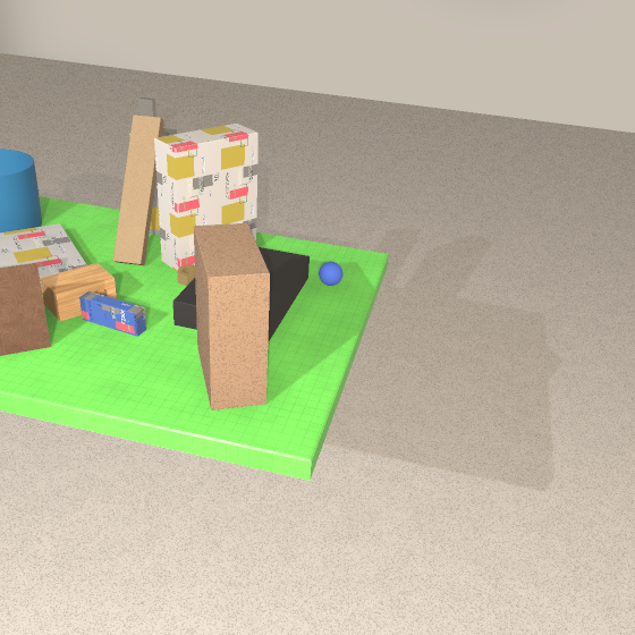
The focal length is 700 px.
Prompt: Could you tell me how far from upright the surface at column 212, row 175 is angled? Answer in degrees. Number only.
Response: 0

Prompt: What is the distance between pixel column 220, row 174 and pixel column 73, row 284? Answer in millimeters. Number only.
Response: 260

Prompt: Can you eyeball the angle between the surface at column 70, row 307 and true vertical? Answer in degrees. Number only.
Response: 0

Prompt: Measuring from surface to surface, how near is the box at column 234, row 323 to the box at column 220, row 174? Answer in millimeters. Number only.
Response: 198

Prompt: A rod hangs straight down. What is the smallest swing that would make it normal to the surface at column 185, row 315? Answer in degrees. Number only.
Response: 90

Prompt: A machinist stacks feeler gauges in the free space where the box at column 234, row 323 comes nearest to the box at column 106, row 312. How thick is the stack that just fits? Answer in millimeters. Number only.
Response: 80

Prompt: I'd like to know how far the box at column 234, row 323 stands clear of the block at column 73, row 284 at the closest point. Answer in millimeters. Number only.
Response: 157

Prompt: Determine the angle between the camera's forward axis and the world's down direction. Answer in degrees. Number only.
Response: 58

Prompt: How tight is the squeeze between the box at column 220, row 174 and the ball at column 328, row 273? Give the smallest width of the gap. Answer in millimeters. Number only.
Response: 136

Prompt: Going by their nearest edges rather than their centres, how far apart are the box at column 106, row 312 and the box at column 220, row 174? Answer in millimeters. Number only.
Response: 150

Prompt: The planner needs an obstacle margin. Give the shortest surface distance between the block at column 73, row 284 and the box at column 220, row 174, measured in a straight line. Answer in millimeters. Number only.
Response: 113

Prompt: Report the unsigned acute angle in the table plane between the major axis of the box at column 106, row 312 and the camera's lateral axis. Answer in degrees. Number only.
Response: 23

